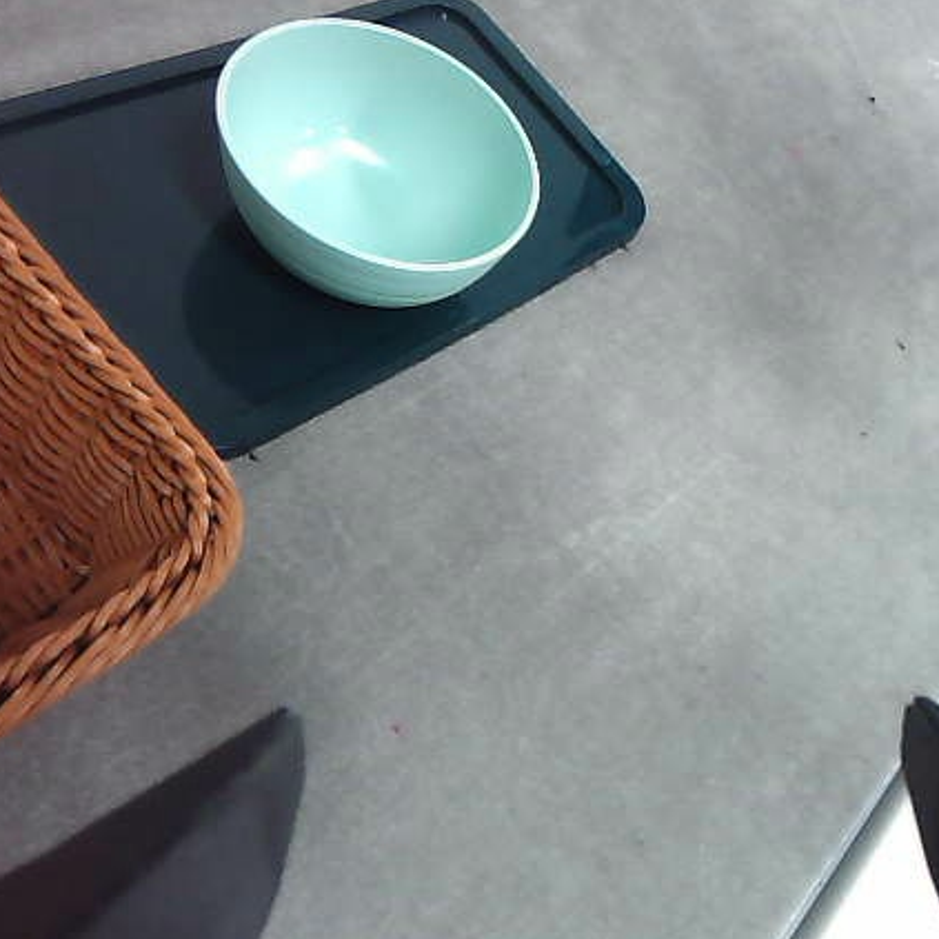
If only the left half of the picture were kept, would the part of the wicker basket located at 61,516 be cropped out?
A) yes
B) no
B) no
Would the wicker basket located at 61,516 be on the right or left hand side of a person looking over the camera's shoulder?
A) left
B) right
A) left
